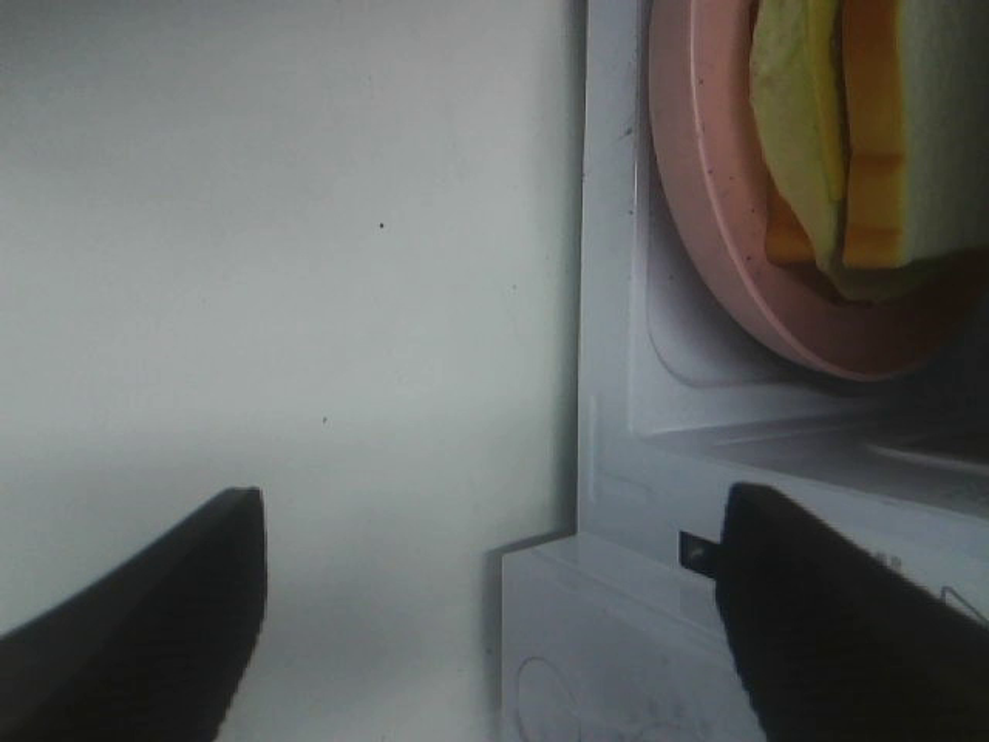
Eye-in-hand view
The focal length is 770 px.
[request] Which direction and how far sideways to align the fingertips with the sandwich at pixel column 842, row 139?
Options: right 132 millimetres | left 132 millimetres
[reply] right 132 millimetres
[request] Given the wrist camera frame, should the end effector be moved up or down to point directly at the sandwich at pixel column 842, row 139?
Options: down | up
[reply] up
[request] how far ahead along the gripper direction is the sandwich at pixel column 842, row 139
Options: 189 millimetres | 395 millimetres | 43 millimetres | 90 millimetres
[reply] 189 millimetres
